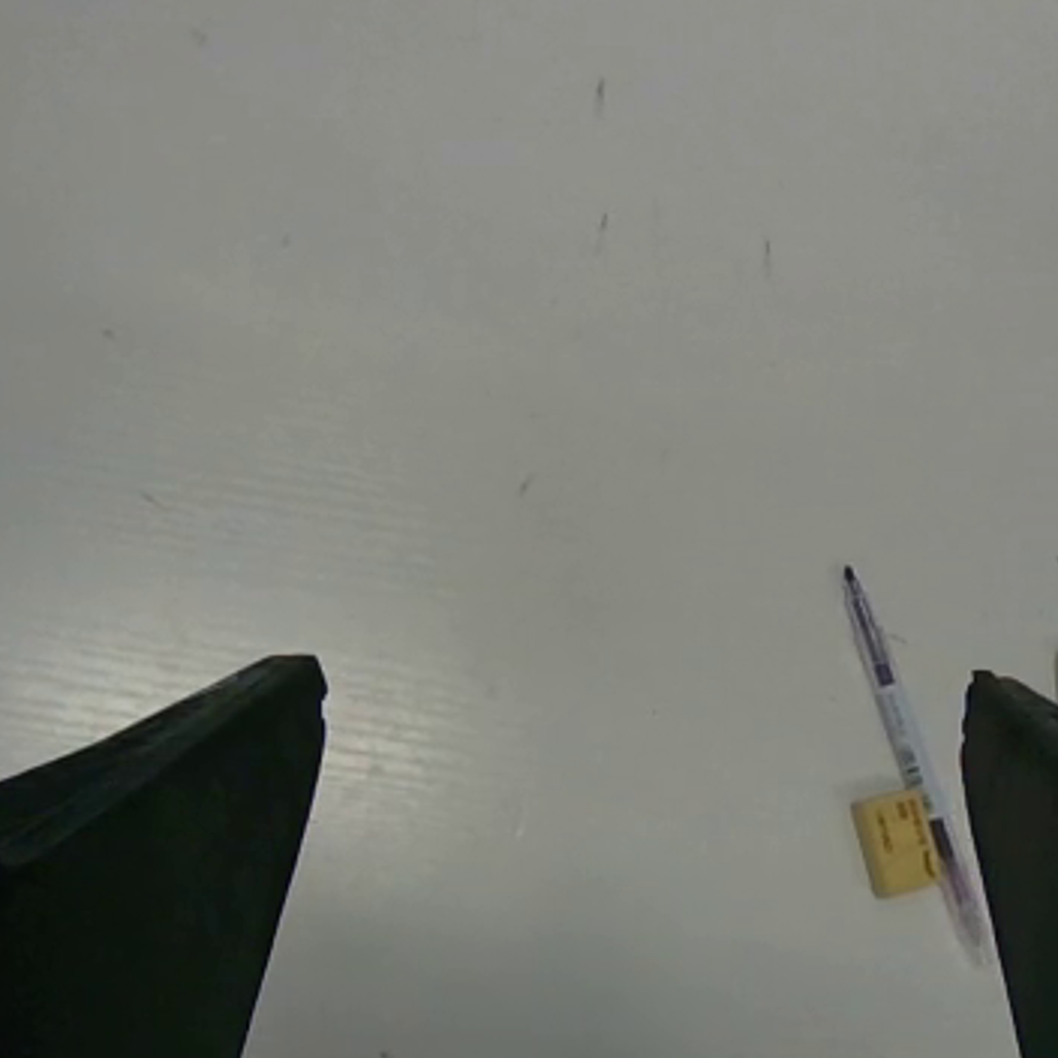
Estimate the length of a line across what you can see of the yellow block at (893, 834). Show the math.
Actual size ≈ 3.2 cm
Edge pixels: (883, 797), (910, 890)
Size in pixels = √((910 − 883)² + (890 − 797)²) = 97 px
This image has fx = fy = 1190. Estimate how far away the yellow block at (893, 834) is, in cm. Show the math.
Depth = focal length × actual size ÷ size in pixels = 1190 × 3.2 ÷ 97 = 39.3 cm
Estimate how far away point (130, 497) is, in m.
0.362
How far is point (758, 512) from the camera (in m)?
0.419
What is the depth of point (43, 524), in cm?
35.3
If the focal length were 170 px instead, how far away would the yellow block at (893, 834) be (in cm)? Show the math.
Depth = focal length × actual size ÷ size in pixels = 170 × 3.2 ÷ 97 = 5.6 cm
